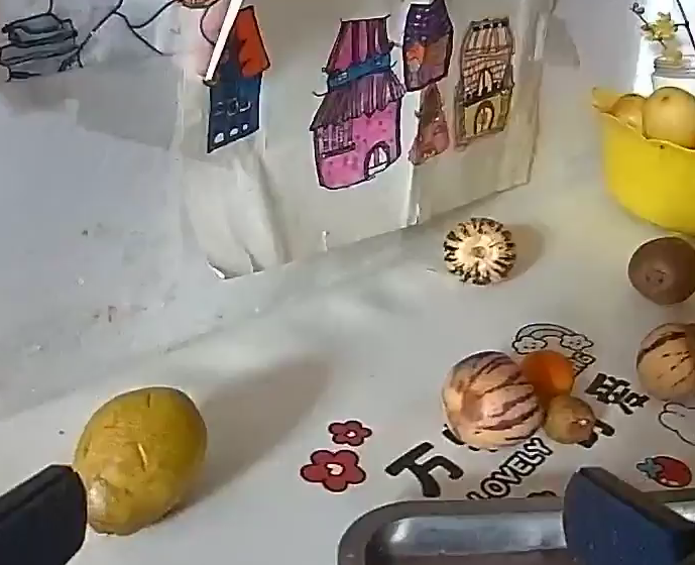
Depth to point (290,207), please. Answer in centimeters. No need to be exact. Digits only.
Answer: 46
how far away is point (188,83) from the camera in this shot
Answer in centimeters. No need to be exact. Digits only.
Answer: 39
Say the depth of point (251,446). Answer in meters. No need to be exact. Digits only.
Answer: 0.37
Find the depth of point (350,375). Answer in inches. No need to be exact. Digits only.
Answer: 17
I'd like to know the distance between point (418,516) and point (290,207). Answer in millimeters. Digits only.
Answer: 220
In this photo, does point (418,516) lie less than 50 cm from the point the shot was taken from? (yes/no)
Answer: yes
